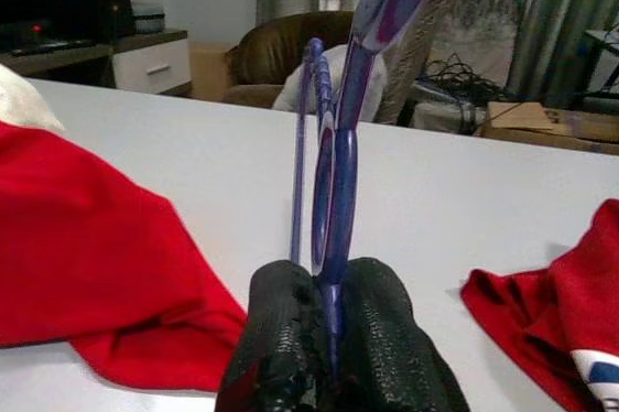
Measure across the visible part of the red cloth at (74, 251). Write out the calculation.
Actual size ≈ 10.5 cm
Opposite edges: (41, 340), (107, 165)
Apparent size = √((107 − 41)² + (340 − 165)²) = 187 px
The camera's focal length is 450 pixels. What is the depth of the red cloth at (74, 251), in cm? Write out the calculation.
Distance from the camera = focal length × actual size ÷ apparent size = 450 × 10.5 ÷ 187 = 25.3 cm
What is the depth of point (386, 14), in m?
0.06
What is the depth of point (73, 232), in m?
0.25
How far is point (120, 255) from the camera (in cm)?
25.3
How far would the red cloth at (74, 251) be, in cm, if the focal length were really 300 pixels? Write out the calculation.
Distance from the camera = focal length × actual size ÷ apparent size = 300 × 10.5 ÷ 187 = 16.8 cm
